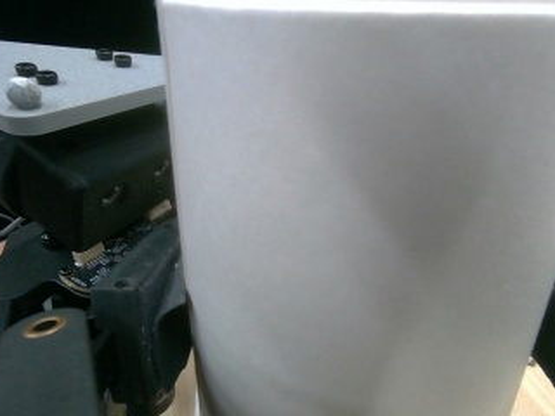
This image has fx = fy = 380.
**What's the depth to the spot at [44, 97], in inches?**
It's about 3.3 inches away.

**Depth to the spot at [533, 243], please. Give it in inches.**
Its depth is about 1.9 inches.

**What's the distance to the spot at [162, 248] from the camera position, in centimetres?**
7.6 centimetres, roughly.

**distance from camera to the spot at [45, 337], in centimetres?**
Somewhere near 5.8 centimetres.

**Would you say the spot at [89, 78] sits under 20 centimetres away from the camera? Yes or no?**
yes

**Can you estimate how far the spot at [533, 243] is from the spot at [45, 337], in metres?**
Somewhere around 0.070 metres.

